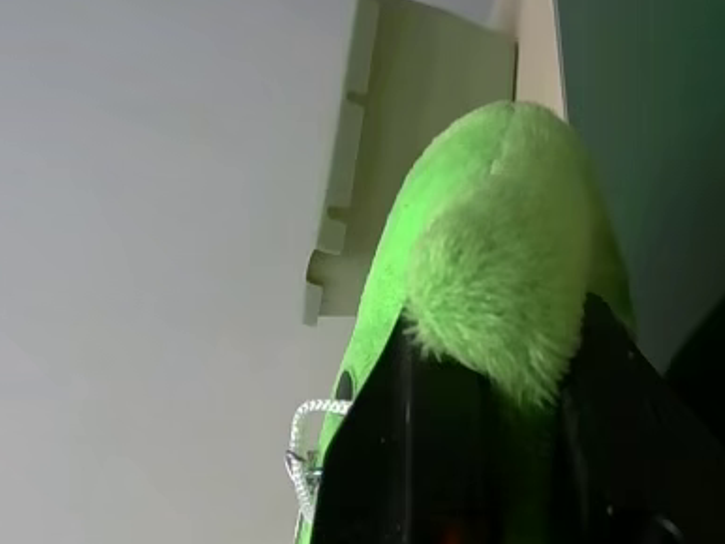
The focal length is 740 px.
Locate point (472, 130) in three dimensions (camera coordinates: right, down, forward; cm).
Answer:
(1.3, -1.7, 8.6)

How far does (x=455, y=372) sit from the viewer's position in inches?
2.59

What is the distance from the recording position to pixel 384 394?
6.6 cm

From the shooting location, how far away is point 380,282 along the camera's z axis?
0.10 m

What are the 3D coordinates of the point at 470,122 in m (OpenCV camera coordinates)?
(0.013, -0.018, 0.088)

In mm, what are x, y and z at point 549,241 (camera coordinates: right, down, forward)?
(18, -3, 71)

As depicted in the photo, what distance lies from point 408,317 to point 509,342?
1.1 cm

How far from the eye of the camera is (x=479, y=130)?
0.09m

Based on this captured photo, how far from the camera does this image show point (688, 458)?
6.0 centimetres

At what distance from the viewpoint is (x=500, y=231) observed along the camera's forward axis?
0.228ft

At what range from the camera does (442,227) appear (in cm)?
7.1

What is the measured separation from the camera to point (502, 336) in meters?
0.06

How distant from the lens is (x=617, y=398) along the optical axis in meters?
0.06
